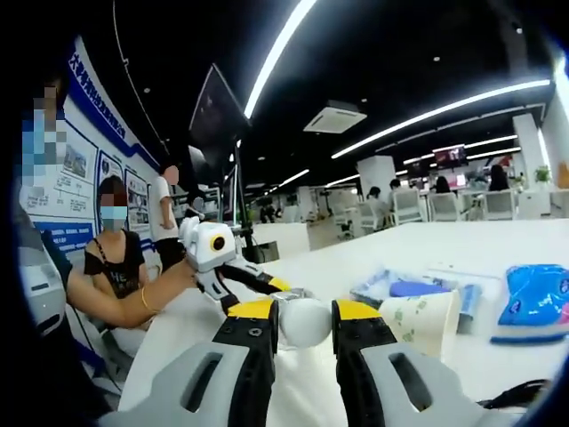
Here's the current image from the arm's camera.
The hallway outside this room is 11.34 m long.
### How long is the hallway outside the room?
The hallway is 11.34 m long.

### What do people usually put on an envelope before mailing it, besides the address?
A postage stamp

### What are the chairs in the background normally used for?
Sitting on

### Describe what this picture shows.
A gripper with yellow-tipped jaws holds a round white object over a white table, with another gripper, some packages and people in a large office behind it.

### Estimate how far from the lens the surface at 407,110 is. Roughly is fine. Answer in a sentence.
Measured from the camera, the surface at 407,110 is 3.0 m away.

### Now determine: the surface at 277,190 or the point at 305,320, which is farther from the camera? Answer in a sentence.
Out of the surface at 277,190 and the point at 305,320, the one further from the camera is the surface at 277,190.

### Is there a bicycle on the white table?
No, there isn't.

